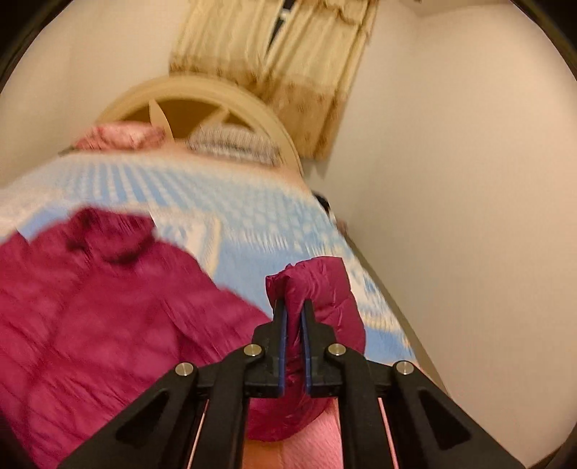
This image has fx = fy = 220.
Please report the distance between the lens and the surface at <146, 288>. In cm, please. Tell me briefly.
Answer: About 27.2 centimeters from the camera.
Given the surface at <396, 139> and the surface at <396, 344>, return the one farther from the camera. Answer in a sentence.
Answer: The surface at <396, 139>, it's more distant.
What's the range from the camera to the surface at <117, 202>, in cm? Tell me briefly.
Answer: 47.2 centimeters or so.
